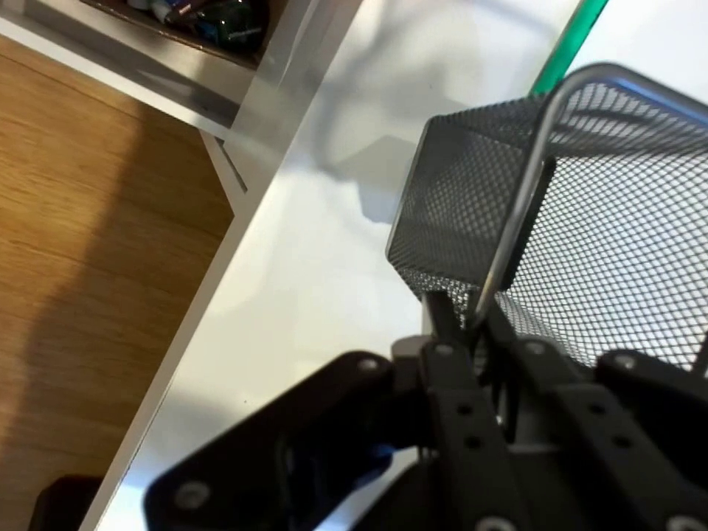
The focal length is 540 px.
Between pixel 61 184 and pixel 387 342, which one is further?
pixel 61 184

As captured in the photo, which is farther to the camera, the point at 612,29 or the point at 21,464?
the point at 21,464

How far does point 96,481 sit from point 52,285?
46.4 centimetres

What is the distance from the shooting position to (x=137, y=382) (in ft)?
3.628

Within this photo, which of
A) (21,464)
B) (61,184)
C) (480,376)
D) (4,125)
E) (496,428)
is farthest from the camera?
(21,464)

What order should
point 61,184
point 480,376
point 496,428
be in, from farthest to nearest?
1. point 61,184
2. point 480,376
3. point 496,428

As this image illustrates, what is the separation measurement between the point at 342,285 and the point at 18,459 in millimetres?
1103

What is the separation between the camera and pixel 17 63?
0.825m

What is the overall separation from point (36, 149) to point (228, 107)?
0.478 metres

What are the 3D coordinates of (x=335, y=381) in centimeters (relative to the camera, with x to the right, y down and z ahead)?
(-0.4, 2.5, 11.4)

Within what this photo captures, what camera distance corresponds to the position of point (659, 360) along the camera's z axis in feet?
0.396

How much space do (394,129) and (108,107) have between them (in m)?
0.770

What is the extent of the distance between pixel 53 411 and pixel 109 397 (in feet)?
0.340

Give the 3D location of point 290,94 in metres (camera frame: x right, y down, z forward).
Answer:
(-0.036, -0.096, 0.304)

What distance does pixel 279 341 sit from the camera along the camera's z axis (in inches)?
11.87

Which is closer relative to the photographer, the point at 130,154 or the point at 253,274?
the point at 253,274

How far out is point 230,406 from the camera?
0.309 meters

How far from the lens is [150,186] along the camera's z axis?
3.148 ft

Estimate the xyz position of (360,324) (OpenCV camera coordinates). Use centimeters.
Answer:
(0.4, 3.5, 31.4)

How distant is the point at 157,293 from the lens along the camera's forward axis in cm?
104.2

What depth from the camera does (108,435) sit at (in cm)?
113.4

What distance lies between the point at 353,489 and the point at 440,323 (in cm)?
4.9

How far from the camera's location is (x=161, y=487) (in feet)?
0.283
